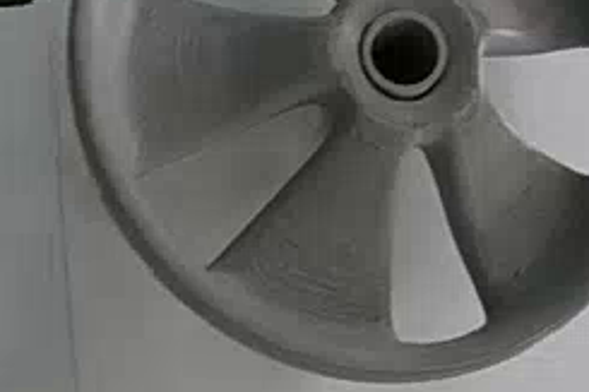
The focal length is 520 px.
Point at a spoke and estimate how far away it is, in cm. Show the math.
Pixel: (227, 66)
Edge pixels: (127, 81), (325, 56)
Apparent size = sqrt((325 - 127)^2 + (81 - 56)^2) = 200 px
True size ≈ 8.9 cm
Depth = focal length * true size / apparent size = 520 * 8.9 / 200 = 23.1 cm
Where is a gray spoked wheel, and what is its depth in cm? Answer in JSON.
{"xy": [188, 68], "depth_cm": 23.8}
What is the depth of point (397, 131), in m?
0.235
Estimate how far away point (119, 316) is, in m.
0.328
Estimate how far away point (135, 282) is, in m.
0.330
